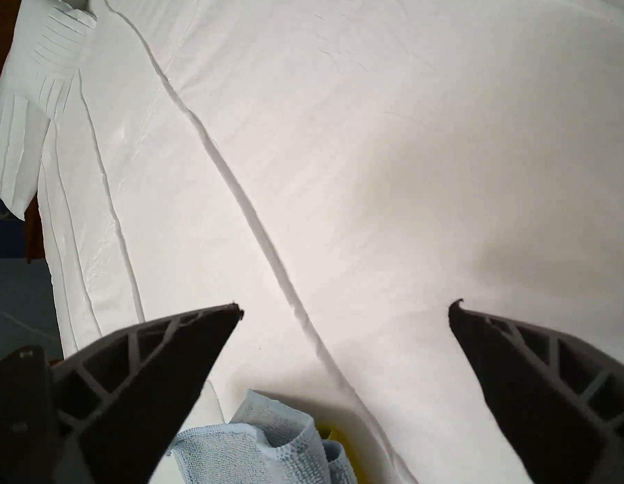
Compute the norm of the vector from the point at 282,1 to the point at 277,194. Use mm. 161 mm
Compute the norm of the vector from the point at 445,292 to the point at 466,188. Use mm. 49 mm
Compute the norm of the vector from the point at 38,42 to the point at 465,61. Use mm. 1107 mm
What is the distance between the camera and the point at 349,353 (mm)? 187 mm
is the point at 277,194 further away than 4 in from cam yes
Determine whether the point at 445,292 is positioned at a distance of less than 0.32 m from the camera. yes
